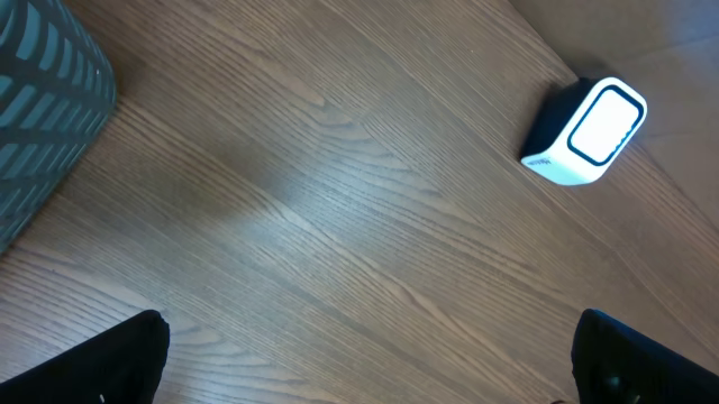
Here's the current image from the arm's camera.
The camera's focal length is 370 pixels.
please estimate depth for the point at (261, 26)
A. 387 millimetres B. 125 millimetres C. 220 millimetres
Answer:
A.
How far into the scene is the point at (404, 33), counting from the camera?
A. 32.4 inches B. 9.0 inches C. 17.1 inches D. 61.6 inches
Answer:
C.
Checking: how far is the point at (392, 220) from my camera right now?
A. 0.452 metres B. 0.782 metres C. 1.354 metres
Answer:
A.
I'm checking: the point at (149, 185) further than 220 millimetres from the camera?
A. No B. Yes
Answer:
B.
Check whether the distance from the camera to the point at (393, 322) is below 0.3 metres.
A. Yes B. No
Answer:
B.
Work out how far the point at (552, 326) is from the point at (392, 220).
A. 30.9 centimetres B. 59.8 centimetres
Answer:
A.
